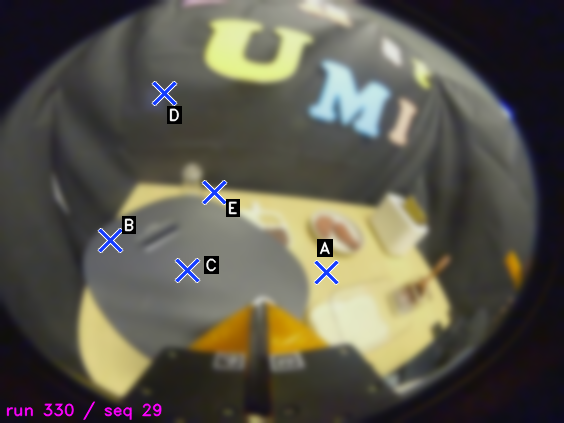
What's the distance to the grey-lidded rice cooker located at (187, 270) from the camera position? Somewhere near 16.2 centimeters.
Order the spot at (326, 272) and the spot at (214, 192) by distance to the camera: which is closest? Looks like the spot at (326, 272).
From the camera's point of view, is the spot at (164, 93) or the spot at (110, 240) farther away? The spot at (164, 93) is further.
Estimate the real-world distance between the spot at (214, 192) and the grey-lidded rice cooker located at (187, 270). Straight line: 53.6 centimeters.
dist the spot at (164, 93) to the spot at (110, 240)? Around 53.4 centimeters.
